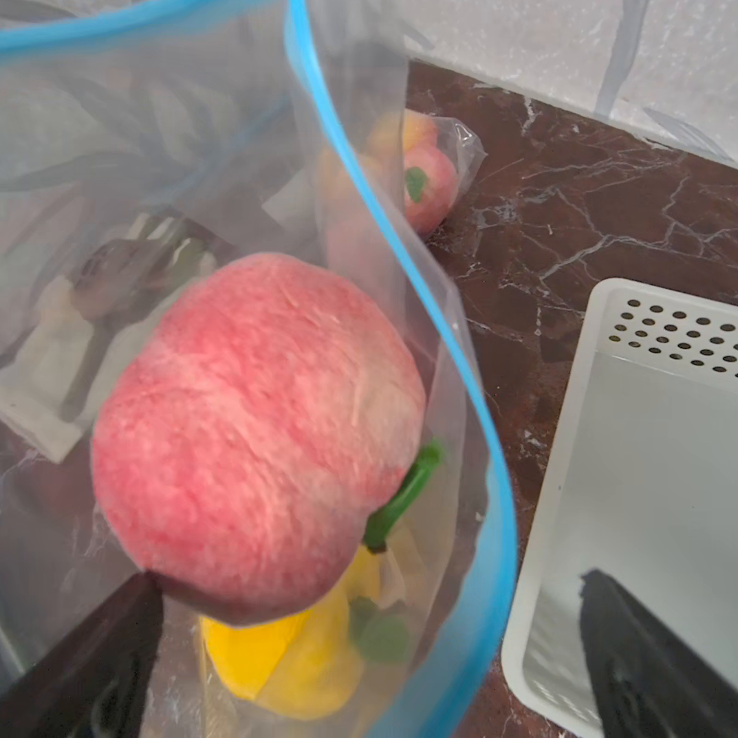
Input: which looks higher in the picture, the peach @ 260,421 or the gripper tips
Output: The peach @ 260,421
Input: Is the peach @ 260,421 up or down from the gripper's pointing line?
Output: Up
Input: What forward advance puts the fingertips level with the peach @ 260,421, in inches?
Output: 0.5 in
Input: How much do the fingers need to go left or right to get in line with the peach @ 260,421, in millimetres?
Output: Left 22 mm
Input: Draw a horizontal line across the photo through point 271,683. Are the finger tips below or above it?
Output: Above
